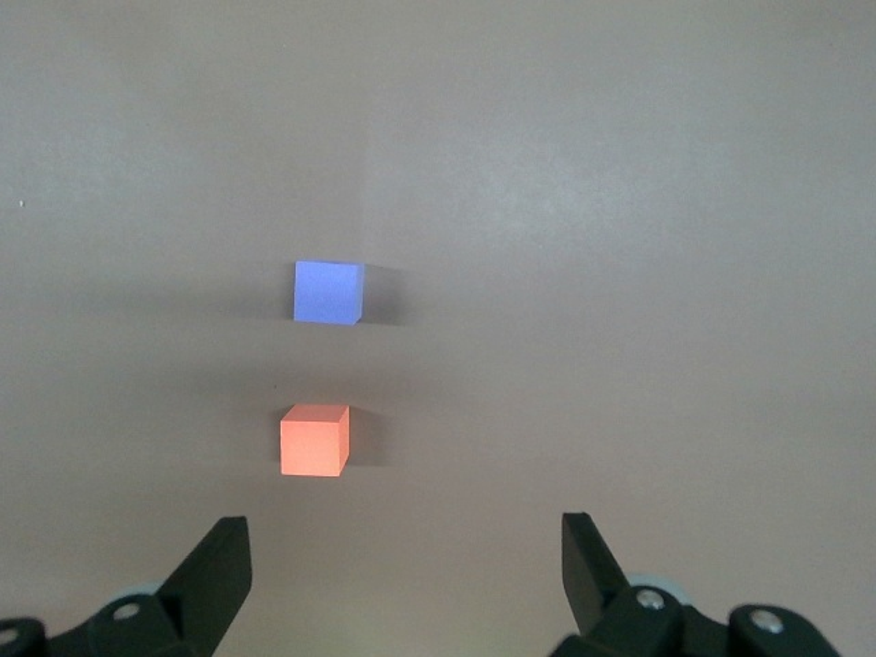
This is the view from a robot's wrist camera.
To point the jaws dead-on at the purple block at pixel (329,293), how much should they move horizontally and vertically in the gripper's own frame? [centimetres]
left: 9.7 centimeters and up: 5.4 centimeters
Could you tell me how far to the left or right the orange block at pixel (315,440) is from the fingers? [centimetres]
left: 11.8 centimeters
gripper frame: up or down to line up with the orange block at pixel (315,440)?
down
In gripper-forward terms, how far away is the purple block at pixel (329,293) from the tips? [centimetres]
37.2 centimeters
